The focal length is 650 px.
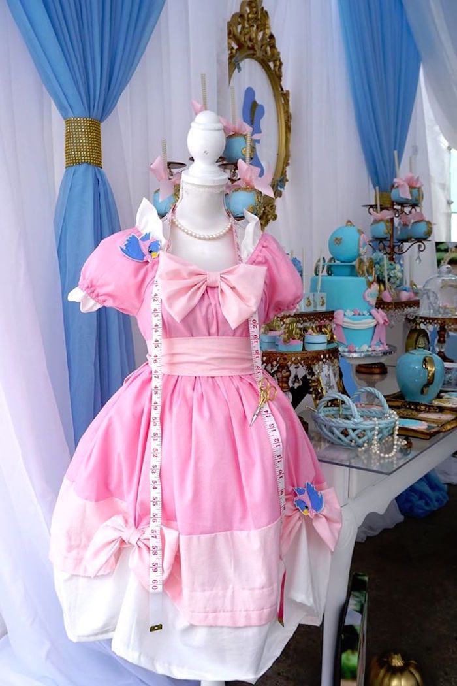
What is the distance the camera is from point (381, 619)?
182cm

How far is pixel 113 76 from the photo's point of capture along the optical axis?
1.40 metres

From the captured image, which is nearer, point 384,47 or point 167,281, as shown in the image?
point 167,281

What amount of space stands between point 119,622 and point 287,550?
28 cm

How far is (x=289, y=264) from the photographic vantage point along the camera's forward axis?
106 cm

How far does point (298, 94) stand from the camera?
220cm

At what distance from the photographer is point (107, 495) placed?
3.19ft

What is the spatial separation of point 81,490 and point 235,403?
0.86 ft

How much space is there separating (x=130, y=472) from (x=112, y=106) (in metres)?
0.86

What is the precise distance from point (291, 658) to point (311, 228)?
136cm

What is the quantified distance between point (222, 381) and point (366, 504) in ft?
1.64

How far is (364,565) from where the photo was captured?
2.12m

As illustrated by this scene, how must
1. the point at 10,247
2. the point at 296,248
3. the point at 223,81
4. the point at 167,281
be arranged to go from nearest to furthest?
the point at 167,281
the point at 10,247
the point at 223,81
the point at 296,248

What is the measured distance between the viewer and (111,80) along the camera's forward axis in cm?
141

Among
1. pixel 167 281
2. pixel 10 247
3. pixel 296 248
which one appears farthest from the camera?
pixel 296 248

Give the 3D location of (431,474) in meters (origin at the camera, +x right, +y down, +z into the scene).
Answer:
(0.83, 0.54, 2.65)

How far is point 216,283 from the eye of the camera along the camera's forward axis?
96 centimetres

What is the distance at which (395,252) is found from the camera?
96.7 inches

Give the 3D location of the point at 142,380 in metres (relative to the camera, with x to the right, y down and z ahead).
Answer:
(-0.13, 0.06, 1.00)

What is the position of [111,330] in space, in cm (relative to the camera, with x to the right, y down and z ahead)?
(-25, -3, 141)

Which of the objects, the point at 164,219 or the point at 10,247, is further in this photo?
the point at 10,247

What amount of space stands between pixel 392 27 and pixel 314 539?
2305 millimetres

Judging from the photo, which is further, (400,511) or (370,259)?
(400,511)
